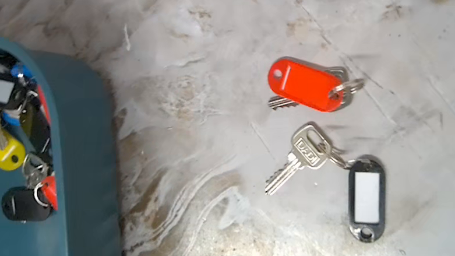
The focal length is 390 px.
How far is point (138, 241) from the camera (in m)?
0.285
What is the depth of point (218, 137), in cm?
26.3
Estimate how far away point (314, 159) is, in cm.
24.8
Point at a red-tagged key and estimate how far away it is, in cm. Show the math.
Pixel: (306, 84)
Edge pixels: (268, 72), (343, 97)
Apparent size = sqrt((343 - 268)^2 + (97 - 72)^2) = 79 px
Physical size ≈ 4.9 cm
Distance from the camera = focal length * physical size / apparent size = 390 * 4.9 / 79 = 24.2 cm
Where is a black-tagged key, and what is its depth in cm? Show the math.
Pixel: (367, 174)
Edge pixels: (367, 156), (367, 242)
Apparent size = 242 - 156 = 86 px
Physical size ≈ 5.0 cm
Distance from the camera = focal length * physical size / apparent size = 390 * 5.0 / 86 = 22.7 cm
